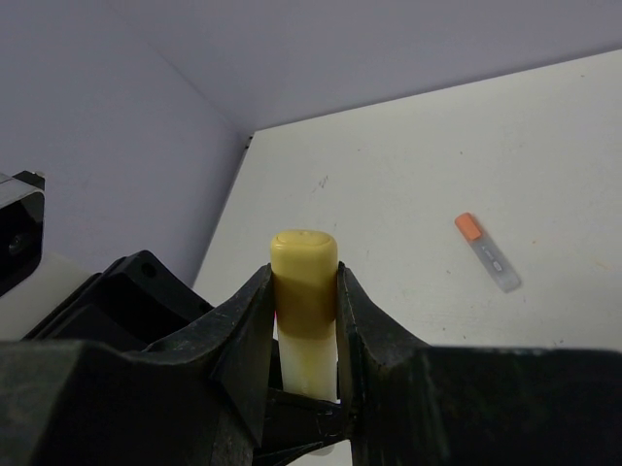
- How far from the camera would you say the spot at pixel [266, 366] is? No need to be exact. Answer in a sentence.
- That's 119 millimetres.
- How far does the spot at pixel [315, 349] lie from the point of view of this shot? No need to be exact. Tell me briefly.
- Somewhere near 150 millimetres.
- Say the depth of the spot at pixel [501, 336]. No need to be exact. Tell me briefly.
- Close to 431 millimetres.
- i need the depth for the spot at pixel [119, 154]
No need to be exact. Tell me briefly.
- Maybe 693 millimetres.
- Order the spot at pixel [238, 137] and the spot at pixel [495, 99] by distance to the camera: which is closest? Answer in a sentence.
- The spot at pixel [495, 99] is closest.
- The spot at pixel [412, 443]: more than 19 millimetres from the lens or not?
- Yes
